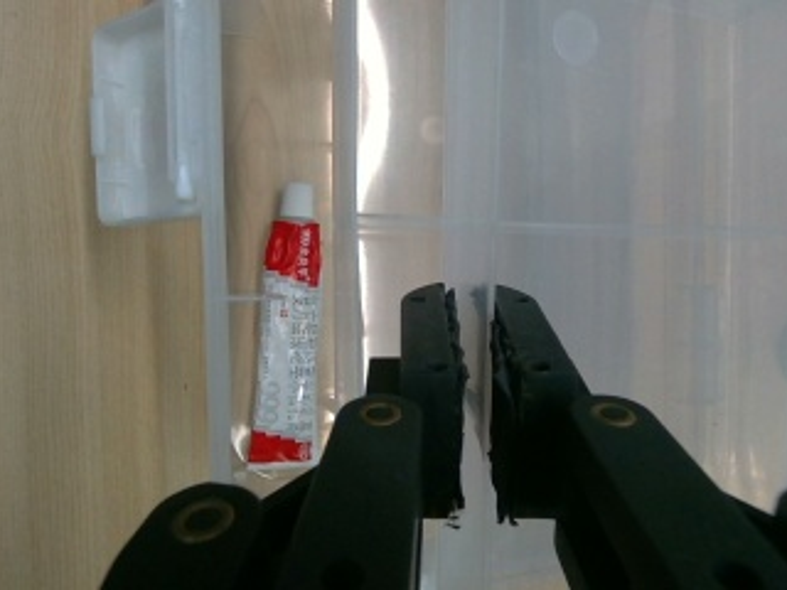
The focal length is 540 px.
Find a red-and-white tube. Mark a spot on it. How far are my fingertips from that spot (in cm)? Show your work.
Where the fingertips would meet: at (459, 335), depth ≈ 11.2 cm
Red-and-white tube: at (286, 338), depth ≈ 21.2 cm
Forward = object depth − fingertip depth = 21.2 − 11.2 = 10.0 cm
Right of the fingertips ≈ -6.0 cm
Down from the fingertips ≈ 0.8 cm
Distance = √(forward² + right² + down²) = √(10.0² + (-6.0)² + 0.8²) = 11.7 cm
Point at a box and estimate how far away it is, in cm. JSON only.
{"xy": [635, 247], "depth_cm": 17.9}
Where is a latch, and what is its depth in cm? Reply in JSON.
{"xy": [151, 119], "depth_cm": 17.3}
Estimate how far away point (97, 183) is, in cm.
17.7
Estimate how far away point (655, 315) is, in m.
0.185
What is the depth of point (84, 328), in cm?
22.1
